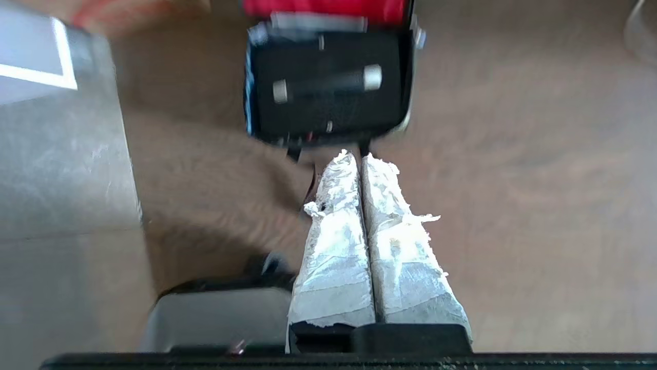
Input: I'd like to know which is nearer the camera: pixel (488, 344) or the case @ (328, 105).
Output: The case @ (328, 105).
